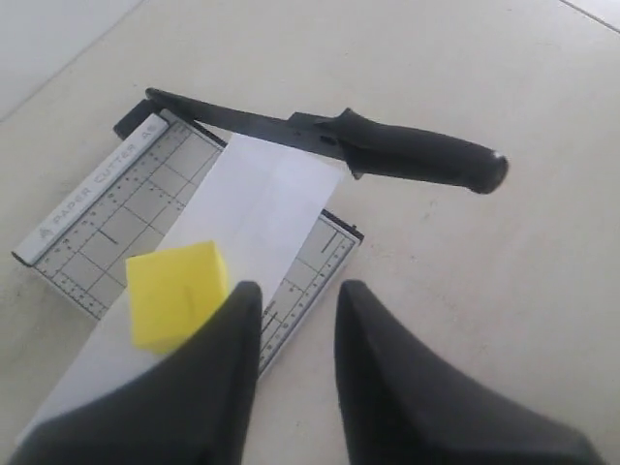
Who's closer to the camera, the cutter blade at [417, 155] or the point at [473, 69]?
Answer: The cutter blade at [417, 155].
If you measured straight from the point at [354, 255] to the cutter blade at [417, 155] with a ruler, what would you get (mm)? Roughly is fine. Don't use digits.
Answer: One hundred eighty-nine millimetres.
The point at [354, 255] is how far from the camera (mm)? Roughly is fine. Don't use digits.
Answer: Four hundred twenty-seven millimetres.
How far off is the point at [473, 69] from the point at [75, 219] (mm)? Roughly is fine. Don't use digits.
Answer: Four hundred seven millimetres.
